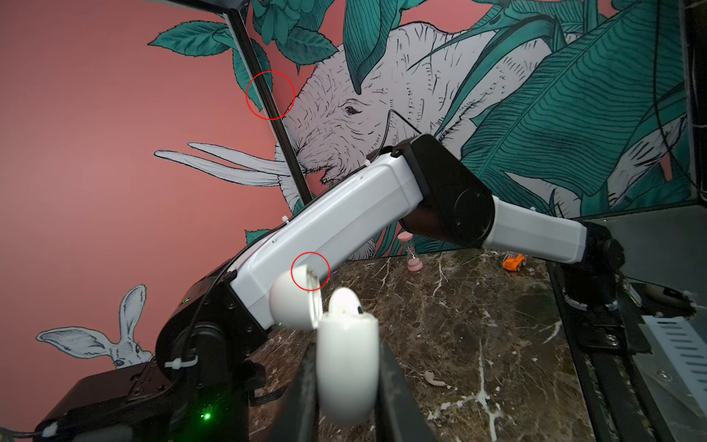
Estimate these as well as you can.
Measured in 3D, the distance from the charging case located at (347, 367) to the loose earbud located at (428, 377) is 16.3 inches.
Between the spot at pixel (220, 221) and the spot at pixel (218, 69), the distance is 19.2 inches.
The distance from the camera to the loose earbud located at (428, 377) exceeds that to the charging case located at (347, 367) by 13.1 inches.
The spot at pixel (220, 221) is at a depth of 29.5 inches.
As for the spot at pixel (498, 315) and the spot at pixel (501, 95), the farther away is the spot at pixel (501, 95).
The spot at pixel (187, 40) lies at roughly 30.4 inches from the camera.
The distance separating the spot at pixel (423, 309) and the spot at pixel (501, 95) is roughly 20.7 inches.
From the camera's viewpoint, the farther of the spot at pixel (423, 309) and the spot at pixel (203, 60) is the spot at pixel (203, 60).
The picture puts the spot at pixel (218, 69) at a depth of 33.0 inches.
